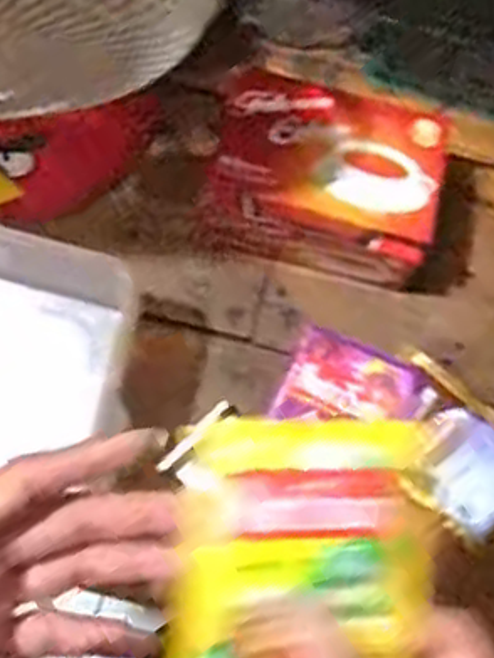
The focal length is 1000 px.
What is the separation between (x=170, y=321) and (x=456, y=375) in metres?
0.168

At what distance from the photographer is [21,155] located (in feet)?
1.806

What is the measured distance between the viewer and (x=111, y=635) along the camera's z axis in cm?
37.3

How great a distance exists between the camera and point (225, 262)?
578 mm

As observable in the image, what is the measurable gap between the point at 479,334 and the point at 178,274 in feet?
0.589

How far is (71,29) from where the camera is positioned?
0.347m

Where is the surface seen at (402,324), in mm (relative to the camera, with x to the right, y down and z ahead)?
(91, -3, 589)

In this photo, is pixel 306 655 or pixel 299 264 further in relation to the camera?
pixel 299 264

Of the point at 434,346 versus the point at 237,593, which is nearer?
the point at 237,593

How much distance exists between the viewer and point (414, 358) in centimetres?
57.6

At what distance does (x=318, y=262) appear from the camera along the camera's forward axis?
1.902 feet

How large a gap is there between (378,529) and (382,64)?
393 millimetres

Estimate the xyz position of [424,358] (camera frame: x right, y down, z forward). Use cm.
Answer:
(10.1, 1.6, 57.8)

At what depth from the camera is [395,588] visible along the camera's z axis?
1.057 ft

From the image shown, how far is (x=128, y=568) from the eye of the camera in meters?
0.370

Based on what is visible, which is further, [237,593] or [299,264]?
[299,264]

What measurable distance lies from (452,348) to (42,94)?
295 millimetres

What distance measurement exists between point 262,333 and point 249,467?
0.945ft

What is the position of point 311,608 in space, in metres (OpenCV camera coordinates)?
(0.019, 0.082, 0.313)

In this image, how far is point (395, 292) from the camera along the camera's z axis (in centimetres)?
59.1

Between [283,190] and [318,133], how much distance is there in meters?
0.043
